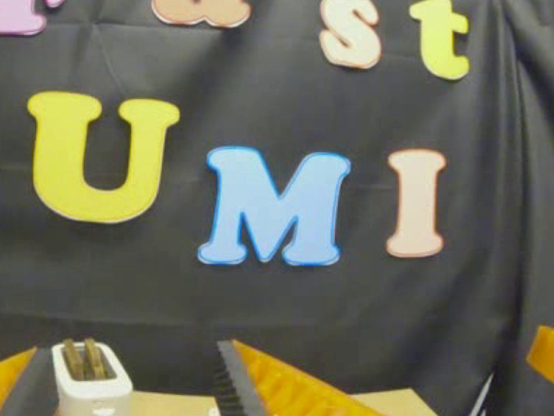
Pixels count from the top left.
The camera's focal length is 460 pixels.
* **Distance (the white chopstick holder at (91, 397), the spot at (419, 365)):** 0.95 meters
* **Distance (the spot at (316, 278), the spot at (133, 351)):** 0.51 meters
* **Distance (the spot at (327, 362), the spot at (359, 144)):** 0.67 meters
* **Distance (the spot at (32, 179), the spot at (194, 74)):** 0.51 meters
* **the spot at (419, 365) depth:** 1.24 meters
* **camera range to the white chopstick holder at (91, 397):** 0.69 meters
